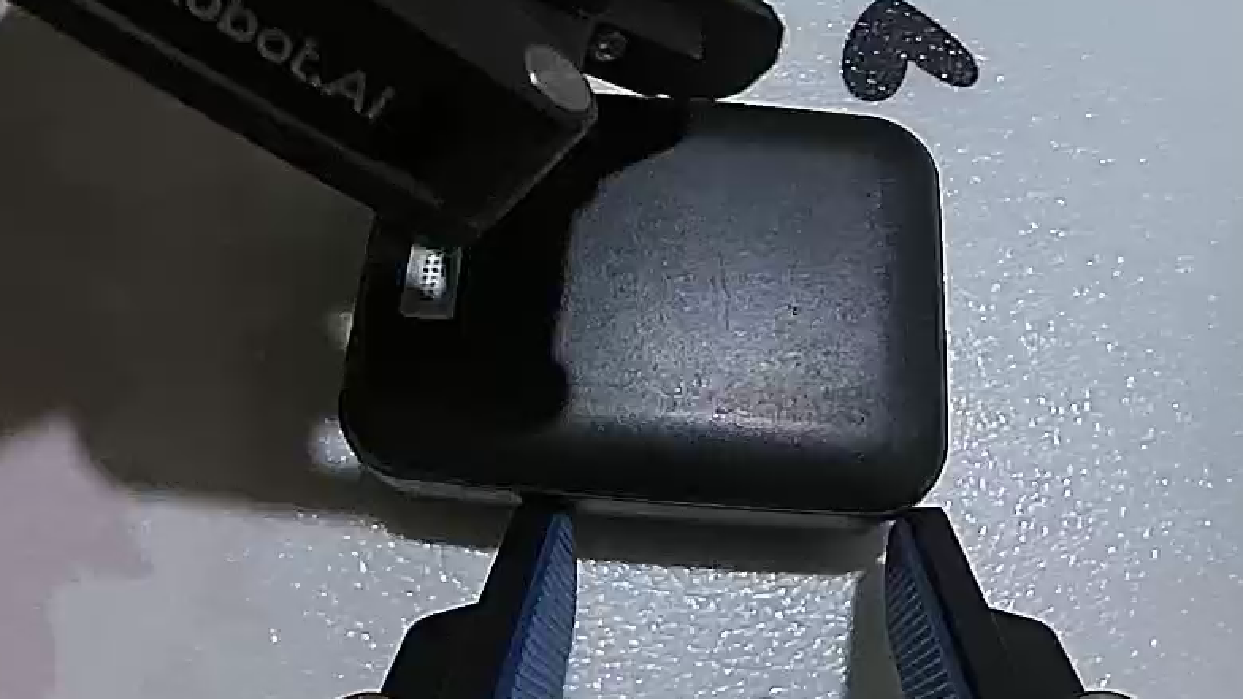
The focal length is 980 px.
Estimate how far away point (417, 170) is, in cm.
8.8
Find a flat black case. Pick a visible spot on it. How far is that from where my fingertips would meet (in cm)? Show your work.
Where the fingertips would meet: pixel (743, 554), depth: about 12.9 cm
Flat black case: pixel (711, 322), depth: about 13.5 cm
Ahead = object depth - fingertip depth = 13.5 - 12.9 = 0.6 cm
Right of the fingertips: about -0.4 cm
Down from the fingertips: about -3.1 cm
Straight-line distance = sqrt(ahead^2 + right^2 + down^2) = sqrt(0.6^2 + (-0.4)^2 + (-3.1)^2) = 3.2 cm
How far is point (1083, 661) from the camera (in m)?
0.140
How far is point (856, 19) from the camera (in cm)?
18.4
